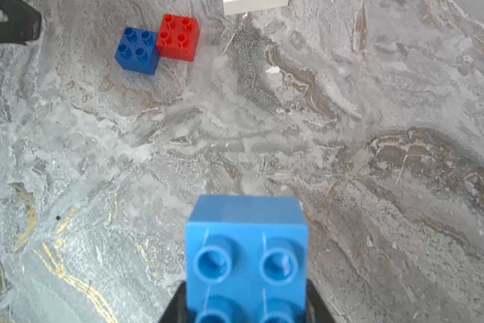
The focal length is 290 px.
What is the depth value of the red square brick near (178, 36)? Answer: 26.2 centimeters, roughly.
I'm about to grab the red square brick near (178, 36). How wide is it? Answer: Looks like 3.5 centimeters.
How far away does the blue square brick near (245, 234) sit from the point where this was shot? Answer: Its depth is about 7.8 centimeters.
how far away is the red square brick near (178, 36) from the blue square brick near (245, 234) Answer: Straight line: 22.1 centimeters.
